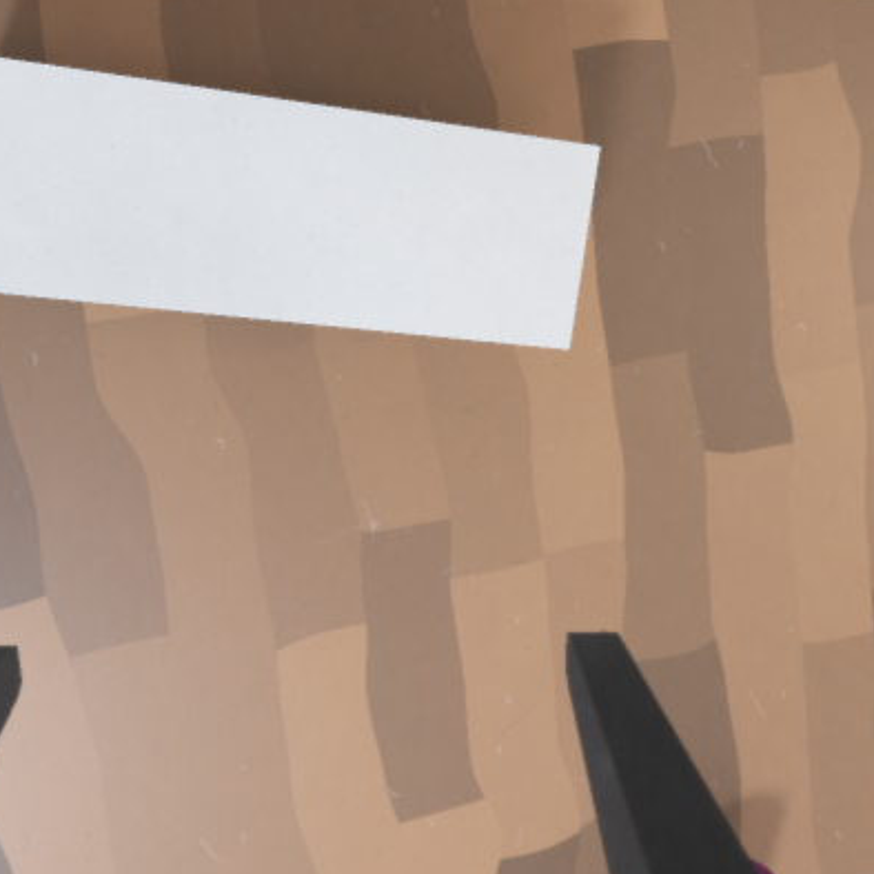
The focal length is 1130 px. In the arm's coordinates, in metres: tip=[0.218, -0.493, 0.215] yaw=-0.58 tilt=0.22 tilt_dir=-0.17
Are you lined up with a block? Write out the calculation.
Block: at (258, 207)
Where the gripper would land: (223, 378)
Error right in the picture ≈ 0.007 m
Error up in the picture ≈ 0.043 m
Picture right, in the arm's axes = (cos(yaw), sin(yaw)) = (cos(-0.58), sin(-0.58)) = (0.836, -0.548)
Picture up, in the arm's axes = (-sin(yaw), cos(yaw)) = (0.548, 0.836)
Move = error right · picture right + error up · picture up = 0.007 · (0.836, -0.548) + 0.043 · (0.548, 0.836) = (0.029, 0.032) m
Target = tip + move = (0.218, -0.493) + (0.029, 0.032) = (0.247, -0.461) m
Distance to move = √(0.029² + 0.032²) = 0.043 m
Lined up (within 0.02 m)? 0.043 ≥ 0.02, so no
